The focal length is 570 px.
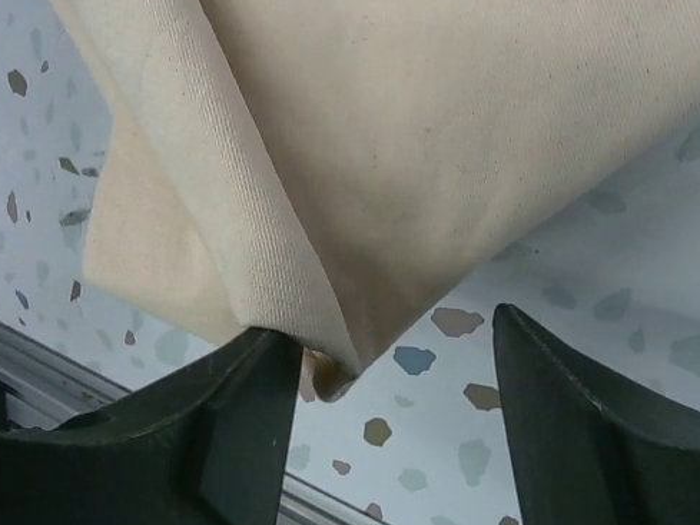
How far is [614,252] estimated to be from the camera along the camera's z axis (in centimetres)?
16.9

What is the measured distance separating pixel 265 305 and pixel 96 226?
3.60 inches

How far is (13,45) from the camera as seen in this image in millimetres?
326

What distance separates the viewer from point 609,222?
0.17 meters

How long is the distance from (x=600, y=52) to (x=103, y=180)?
0.508 ft

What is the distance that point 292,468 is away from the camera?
0.28 metres

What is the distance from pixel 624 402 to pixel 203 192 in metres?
0.10

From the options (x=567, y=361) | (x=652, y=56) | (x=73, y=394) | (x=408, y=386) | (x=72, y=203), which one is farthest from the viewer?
(x=73, y=394)

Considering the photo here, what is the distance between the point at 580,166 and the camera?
0.13 m

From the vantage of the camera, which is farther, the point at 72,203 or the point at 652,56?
the point at 72,203

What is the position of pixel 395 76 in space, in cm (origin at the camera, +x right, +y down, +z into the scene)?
(1.2, -4.9, 14.6)

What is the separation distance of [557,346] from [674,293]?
7.9 centimetres

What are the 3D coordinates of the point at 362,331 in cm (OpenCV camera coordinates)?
(0.4, 1.8, 15.0)

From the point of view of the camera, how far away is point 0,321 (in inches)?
16.35

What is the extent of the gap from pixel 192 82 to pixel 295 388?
0.08 meters

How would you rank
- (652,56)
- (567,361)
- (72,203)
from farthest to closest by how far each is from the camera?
(72,203), (652,56), (567,361)

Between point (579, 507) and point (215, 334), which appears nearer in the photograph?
point (579, 507)

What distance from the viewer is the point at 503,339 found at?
0.446 ft

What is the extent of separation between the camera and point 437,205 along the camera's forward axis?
0.14 m

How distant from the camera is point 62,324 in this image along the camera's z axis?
36.9cm

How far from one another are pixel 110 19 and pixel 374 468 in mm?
196

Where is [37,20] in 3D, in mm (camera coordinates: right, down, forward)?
(-165, -128, 308)

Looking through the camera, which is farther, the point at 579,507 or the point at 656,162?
the point at 656,162
